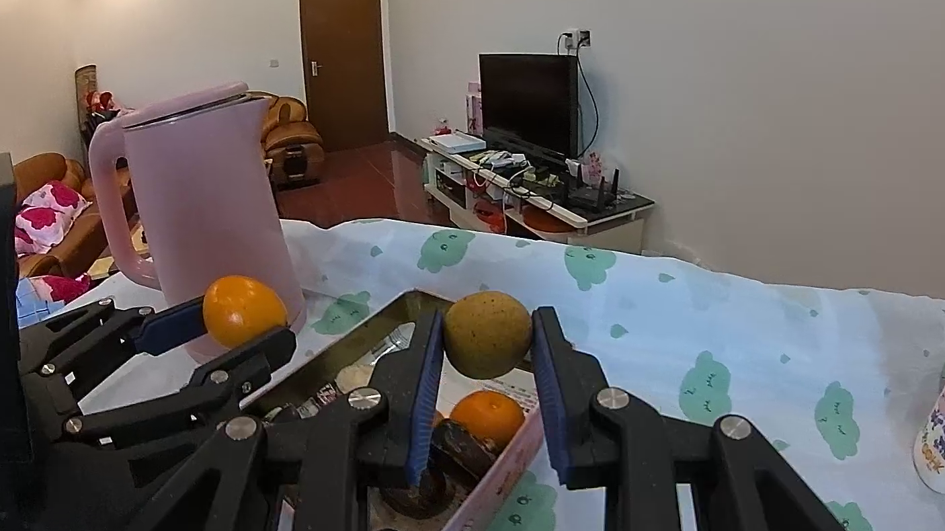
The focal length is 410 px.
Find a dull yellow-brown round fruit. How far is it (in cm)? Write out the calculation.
Position in the image: (487, 327)
Edge pixels: (485, 291), (490, 378)
Apparent size = √((490 - 485)² + (378 - 291)²) = 87 px
Physical size ≈ 2.5 cm
Distance from the camera = focal length · physical size / apparent size = 410 · 2.5 / 87 = 11.8 cm
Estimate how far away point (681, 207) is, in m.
1.411
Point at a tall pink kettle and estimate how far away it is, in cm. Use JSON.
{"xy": [208, 209], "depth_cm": 26.6}
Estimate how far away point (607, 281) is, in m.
0.324
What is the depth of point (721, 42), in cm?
111.8
